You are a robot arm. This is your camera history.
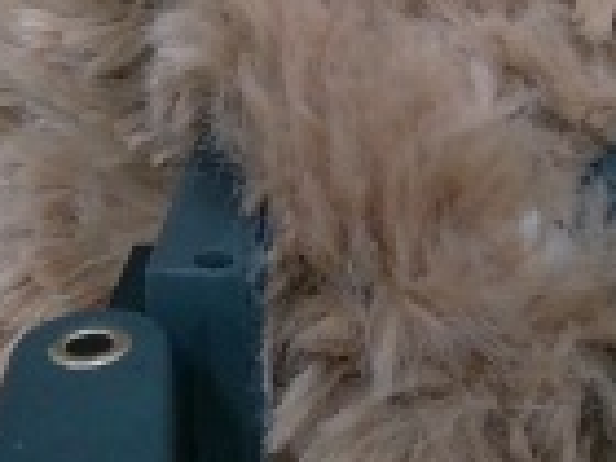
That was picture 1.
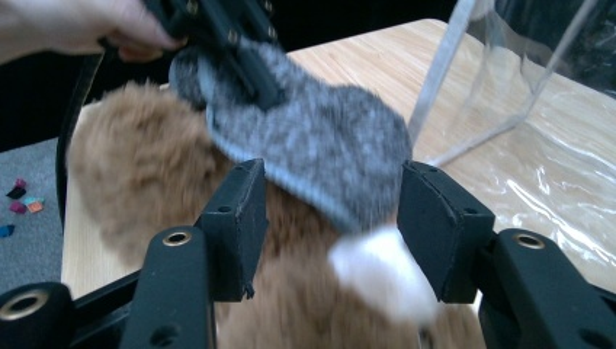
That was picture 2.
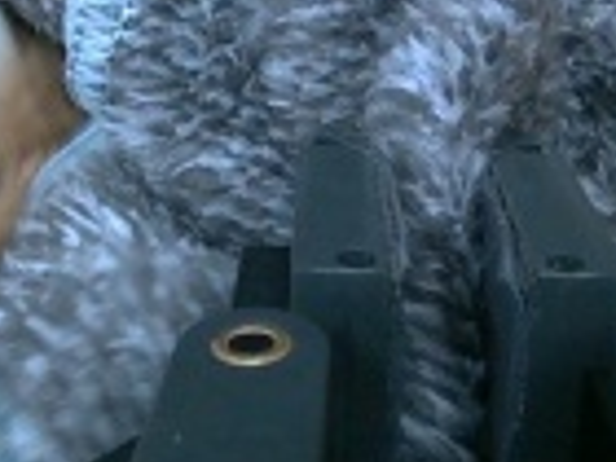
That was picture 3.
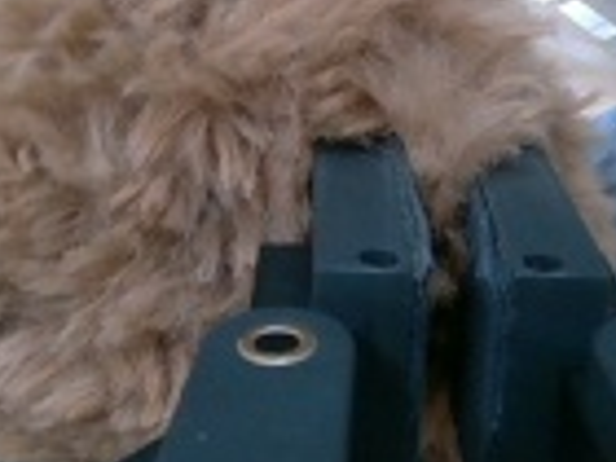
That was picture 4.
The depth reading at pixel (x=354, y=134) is 4 inches.
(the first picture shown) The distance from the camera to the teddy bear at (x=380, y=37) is 3 inches.
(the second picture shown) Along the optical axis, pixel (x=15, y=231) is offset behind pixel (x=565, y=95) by 24 inches.
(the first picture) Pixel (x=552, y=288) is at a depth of 3 inches.
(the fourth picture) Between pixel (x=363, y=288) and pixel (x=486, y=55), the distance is 2 inches.
